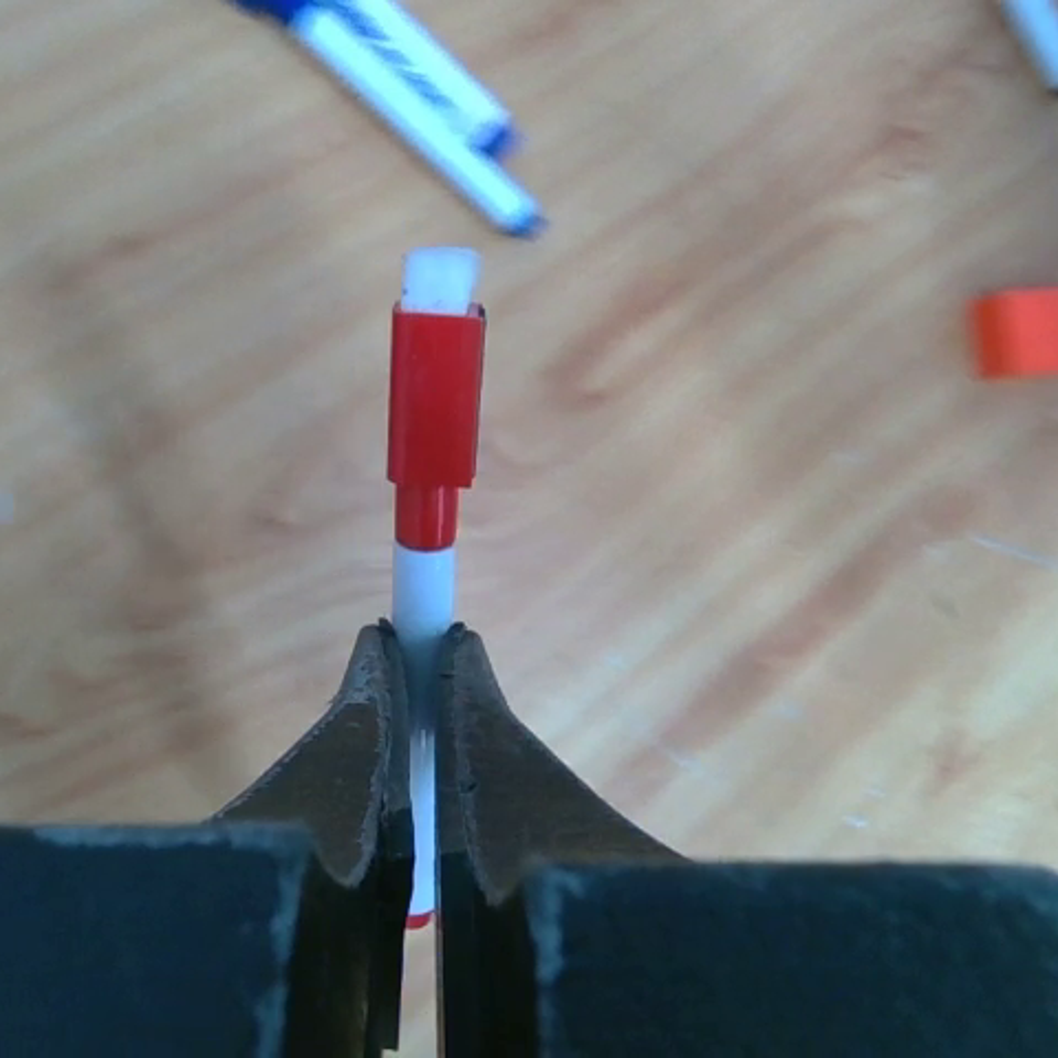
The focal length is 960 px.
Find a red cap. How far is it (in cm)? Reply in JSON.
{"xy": [435, 340], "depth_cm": 12.0}
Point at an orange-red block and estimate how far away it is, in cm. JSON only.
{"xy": [1052, 329], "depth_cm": 28.3}
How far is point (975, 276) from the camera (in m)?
0.291
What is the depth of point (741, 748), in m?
0.258
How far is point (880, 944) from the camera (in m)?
0.033
